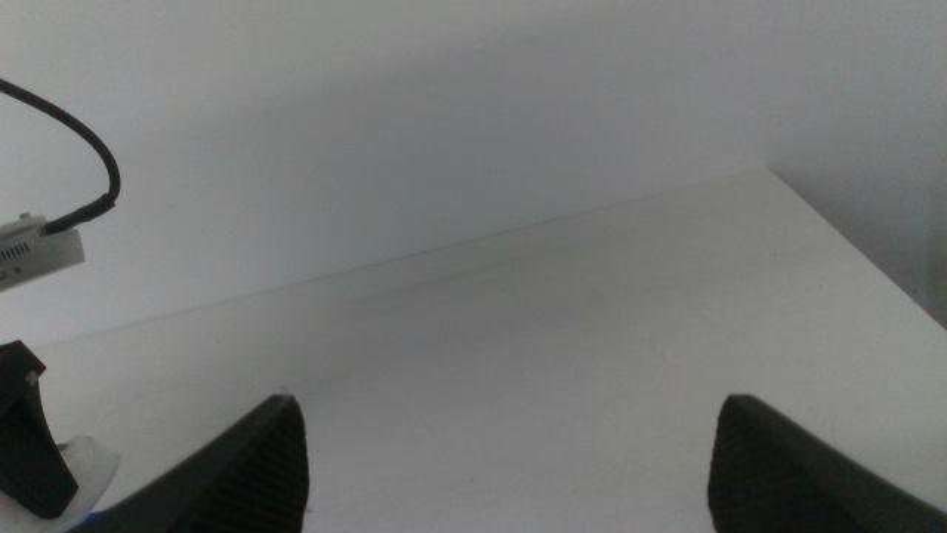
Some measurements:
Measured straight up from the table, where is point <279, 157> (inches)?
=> about 4.9 inches
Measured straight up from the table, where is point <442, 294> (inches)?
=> about 0.0 inches
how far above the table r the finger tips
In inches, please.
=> about 7.1 inches
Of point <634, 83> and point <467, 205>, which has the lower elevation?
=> point <467, 205>
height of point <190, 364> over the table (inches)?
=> about 0.0 inches
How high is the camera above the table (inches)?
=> about 10.3 inches
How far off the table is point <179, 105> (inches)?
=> about 7.6 inches
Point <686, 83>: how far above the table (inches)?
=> about 3.8 inches
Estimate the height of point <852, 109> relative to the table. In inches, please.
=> about 1.4 inches
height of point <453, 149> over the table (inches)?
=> about 3.6 inches
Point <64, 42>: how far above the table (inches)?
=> about 10.6 inches
